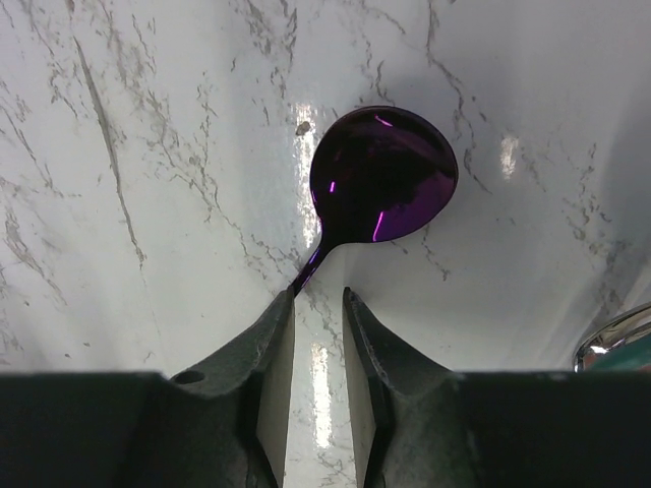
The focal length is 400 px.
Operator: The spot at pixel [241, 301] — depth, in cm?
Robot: Roughly 16.9 centimeters
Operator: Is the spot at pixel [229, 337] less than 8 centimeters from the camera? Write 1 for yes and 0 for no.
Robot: 0
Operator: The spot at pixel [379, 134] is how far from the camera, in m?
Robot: Roughly 0.113 meters
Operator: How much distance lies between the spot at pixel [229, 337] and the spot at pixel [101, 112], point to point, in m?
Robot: Roughly 0.105 meters
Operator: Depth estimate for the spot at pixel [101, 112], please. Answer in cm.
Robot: Roughly 14.4 centimeters
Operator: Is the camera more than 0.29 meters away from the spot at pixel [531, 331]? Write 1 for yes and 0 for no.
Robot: 0
